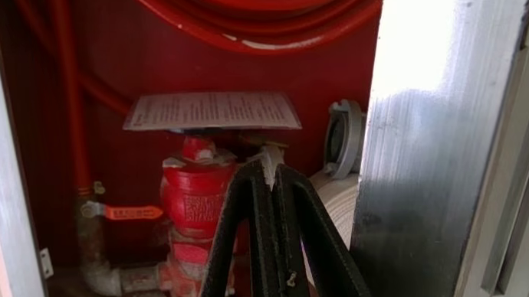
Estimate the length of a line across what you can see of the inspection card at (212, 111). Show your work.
Real size: about 19.8 cm
Opposite edges: (127, 114), (294, 109)
Apparent size = sqrt((294 - 127)^2 + (114 - 109)^2) = 167 px
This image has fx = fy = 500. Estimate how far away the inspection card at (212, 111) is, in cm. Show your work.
Depth = focal length * real size / apparent size = 500 * 19.8 / 167 = 59.3 cm
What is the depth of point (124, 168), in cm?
69.6
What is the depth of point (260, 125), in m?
0.55
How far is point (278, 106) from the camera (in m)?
0.60
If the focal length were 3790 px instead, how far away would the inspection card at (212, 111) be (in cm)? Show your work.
Depth = focal length * real size / apparent size = 3790 * 19.8 / 167 = 449.4 cm
